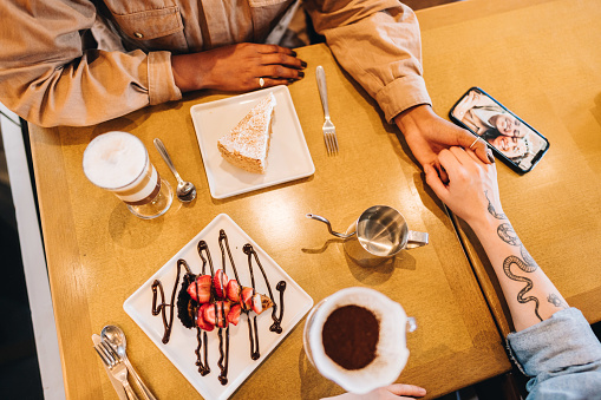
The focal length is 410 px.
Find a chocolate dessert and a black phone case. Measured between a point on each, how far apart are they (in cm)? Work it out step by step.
Chocolate dessert: at (217, 303), depth ~ 49.6 cm
Black phone case: at (492, 148), depth ~ 60.1 cm
Gap across the image ~ 43.4 cm
Depth gap = 60.1 - 49.6 = 10.5 cm
Distance = sqrt(gap across the image**2 + depth gap**2) = sqrt(43.4**2 + 10.5**2) = 44.7 cm
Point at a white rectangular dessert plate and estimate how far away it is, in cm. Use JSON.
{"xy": [280, 145], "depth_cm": 58.9}
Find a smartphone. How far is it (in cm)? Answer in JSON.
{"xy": [500, 130], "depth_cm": 60.9}
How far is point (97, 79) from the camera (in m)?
0.552
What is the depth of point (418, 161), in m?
0.590
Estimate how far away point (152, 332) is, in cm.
50.1
